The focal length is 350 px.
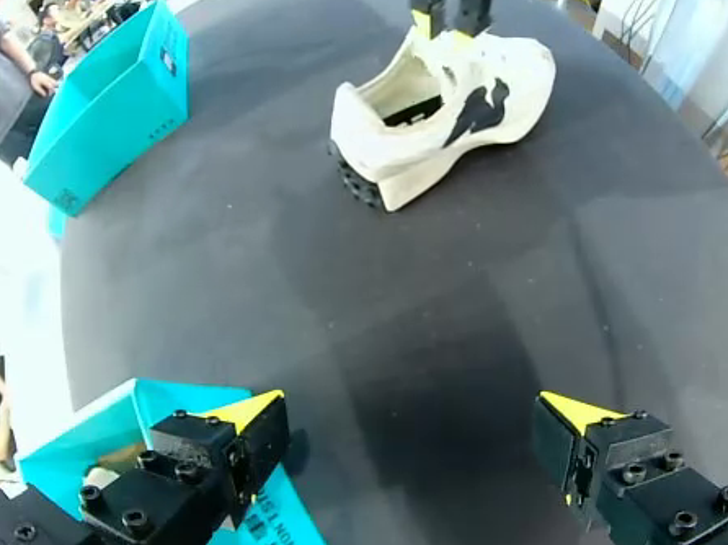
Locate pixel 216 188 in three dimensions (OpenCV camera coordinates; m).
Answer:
(-0.183, -0.100, 0.388)

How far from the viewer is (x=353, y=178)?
13.01 inches

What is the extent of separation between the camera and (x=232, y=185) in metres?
0.384

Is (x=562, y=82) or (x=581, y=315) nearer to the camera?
(x=581, y=315)

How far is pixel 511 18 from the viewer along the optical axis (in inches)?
15.98

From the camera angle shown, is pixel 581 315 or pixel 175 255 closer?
pixel 581 315

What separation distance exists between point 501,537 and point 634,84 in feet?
1.913

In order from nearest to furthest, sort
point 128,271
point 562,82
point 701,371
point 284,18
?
1. point 701,371
2. point 562,82
3. point 128,271
4. point 284,18

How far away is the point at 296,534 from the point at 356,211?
30.0cm

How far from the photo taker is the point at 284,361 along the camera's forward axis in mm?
303

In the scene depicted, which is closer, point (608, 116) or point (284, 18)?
point (608, 116)

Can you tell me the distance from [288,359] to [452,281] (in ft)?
0.538

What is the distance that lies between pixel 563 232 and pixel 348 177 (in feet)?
0.717

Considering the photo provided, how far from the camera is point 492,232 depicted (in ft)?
0.992

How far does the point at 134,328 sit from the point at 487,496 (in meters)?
0.416

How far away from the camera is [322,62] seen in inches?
17.00

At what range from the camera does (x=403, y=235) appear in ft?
1.045

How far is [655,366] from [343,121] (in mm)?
356

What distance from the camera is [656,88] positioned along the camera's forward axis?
0.506 metres

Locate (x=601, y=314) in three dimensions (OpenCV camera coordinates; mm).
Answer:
(211, 39, 256)

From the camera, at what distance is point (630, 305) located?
0.251 metres

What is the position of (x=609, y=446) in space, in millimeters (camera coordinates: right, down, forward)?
(53, 40, 55)

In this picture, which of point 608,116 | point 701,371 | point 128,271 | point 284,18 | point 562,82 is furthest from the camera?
point 284,18
